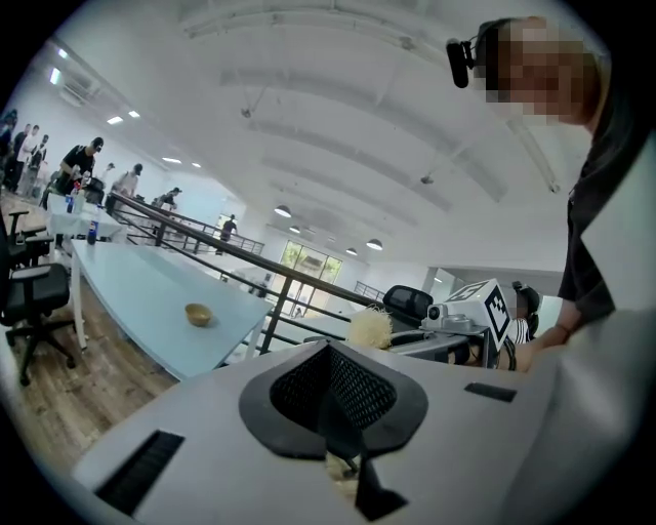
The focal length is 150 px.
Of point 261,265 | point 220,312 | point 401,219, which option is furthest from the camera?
point 401,219

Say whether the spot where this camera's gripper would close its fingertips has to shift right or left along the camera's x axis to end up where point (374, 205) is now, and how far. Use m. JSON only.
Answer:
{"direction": "right", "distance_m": 1.500}

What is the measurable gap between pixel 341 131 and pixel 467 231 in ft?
12.406

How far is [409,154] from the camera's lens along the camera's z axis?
2.429 metres

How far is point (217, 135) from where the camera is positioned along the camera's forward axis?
7.981 feet

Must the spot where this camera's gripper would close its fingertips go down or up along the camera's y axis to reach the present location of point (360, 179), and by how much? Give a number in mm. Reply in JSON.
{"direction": "up", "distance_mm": 2259}

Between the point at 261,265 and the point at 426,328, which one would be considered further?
the point at 261,265

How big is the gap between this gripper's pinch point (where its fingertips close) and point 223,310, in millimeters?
811

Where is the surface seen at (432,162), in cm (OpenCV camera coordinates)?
(203.8, -194.3, 232.4)

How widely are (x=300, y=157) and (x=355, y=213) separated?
105.99 inches

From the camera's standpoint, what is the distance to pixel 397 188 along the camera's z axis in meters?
3.471

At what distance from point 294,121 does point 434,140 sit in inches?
108.44

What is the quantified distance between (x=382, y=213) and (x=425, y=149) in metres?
2.669

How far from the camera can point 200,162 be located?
2.553 metres

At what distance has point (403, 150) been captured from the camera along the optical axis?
241.1 centimetres

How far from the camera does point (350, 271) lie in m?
7.161

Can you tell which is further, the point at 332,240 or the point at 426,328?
the point at 332,240

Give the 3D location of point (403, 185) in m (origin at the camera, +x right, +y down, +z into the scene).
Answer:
(1.867, -1.894, 3.286)

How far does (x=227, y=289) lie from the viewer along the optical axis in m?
0.956

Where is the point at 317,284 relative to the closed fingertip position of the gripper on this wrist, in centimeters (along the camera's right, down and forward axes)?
(-7.9, 11.7, 111.1)

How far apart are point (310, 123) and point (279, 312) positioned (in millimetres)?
3588

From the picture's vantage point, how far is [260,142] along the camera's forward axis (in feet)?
11.118

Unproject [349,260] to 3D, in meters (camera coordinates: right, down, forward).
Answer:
(1.078, -0.107, 7.222)

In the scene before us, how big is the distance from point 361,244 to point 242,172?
5.554 m

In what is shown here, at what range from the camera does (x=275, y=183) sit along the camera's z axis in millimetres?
5164

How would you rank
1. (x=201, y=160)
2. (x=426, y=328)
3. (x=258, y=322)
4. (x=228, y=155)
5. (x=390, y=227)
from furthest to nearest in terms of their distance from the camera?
1. (x=390, y=227)
2. (x=228, y=155)
3. (x=201, y=160)
4. (x=258, y=322)
5. (x=426, y=328)

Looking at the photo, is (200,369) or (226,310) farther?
(226,310)
